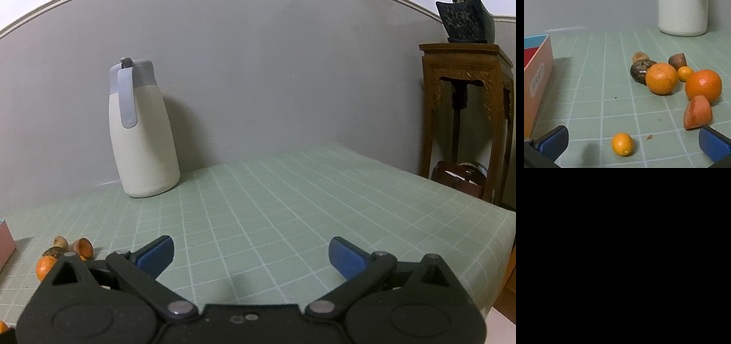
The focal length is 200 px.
depth separation the orange-red wedge seen at (698, 113) to point (662, 43): 0.257 m.
the small kumquat seen at (622, 144) camera range: 0.161 m.
point (543, 119) distance from lens: 0.217 m.
